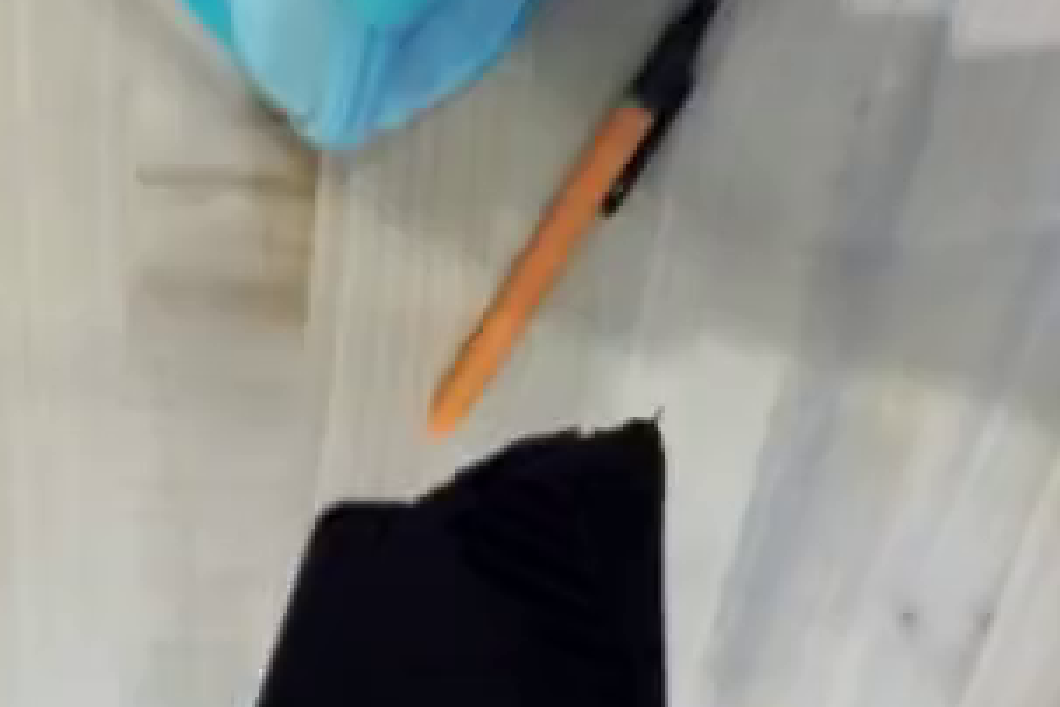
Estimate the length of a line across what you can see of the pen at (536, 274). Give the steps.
Real size ≈ 14.3 cm
Edges: (432, 432), (715, 7)
Apparent size = √((715 − 432)² + (432 − 7)²) = 511 px
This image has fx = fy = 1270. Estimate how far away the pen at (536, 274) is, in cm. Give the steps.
Depth = focal length × real size / apparent size = 1270 × 14.3 / 511 = 35.5 cm
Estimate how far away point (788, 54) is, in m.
0.33
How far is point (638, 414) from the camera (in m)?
0.38
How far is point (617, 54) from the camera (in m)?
0.33
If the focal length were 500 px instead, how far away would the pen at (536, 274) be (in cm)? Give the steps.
Depth = focal length × real size / apparent size = 500 × 14.3 / 511 = 14.0 cm
